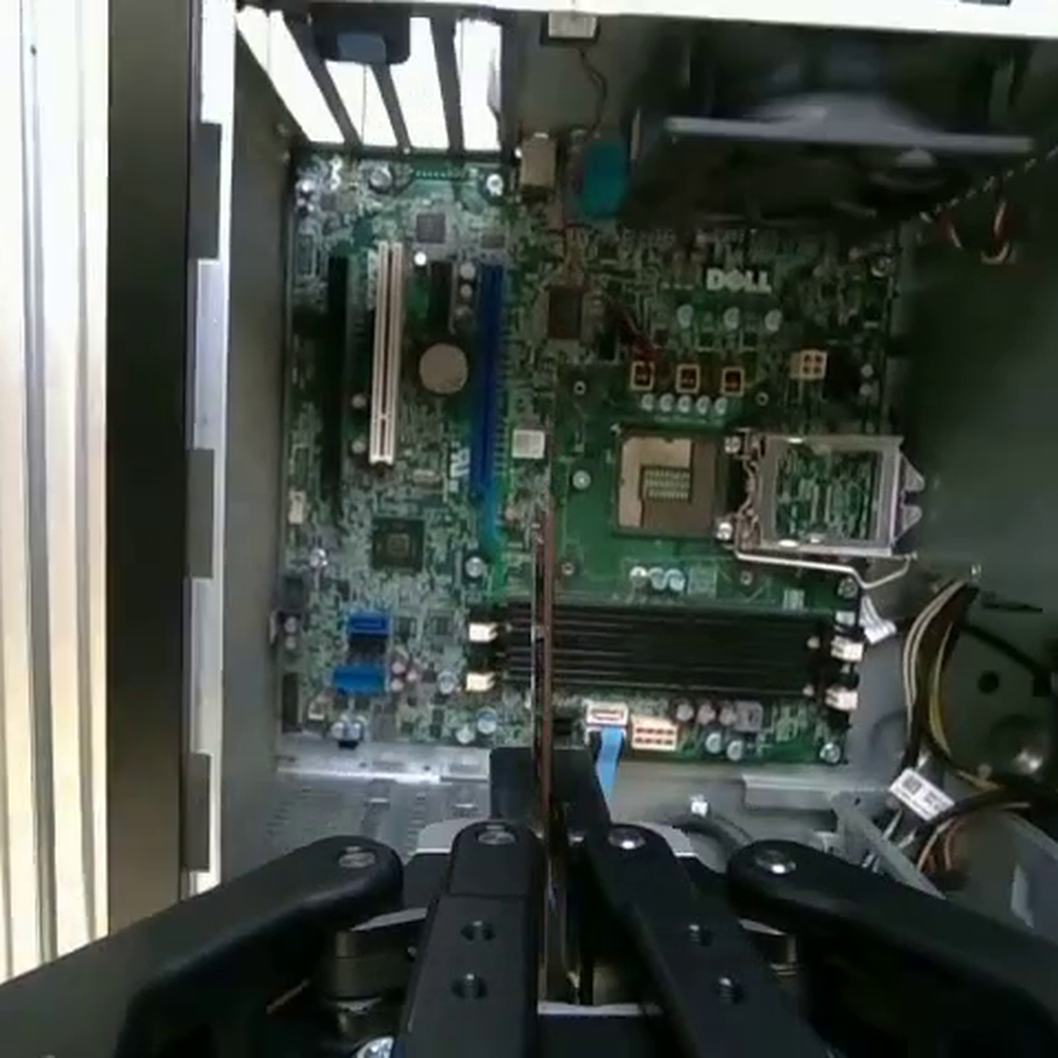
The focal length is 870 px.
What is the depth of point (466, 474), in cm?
36.1
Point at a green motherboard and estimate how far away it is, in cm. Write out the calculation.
Pixel: (505, 358)
Edge pixels: (288, 446), (880, 476)
Apparent span = sqrt((880 - 288)^2 + (476 - 446)^2) = 593 px
Real span ≈ 24.3 cm
Distance from the camera = focal length * real span / apparent span = 870 * 24.3 / 593 = 35.7 cm
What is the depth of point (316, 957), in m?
0.103
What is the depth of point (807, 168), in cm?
24.1
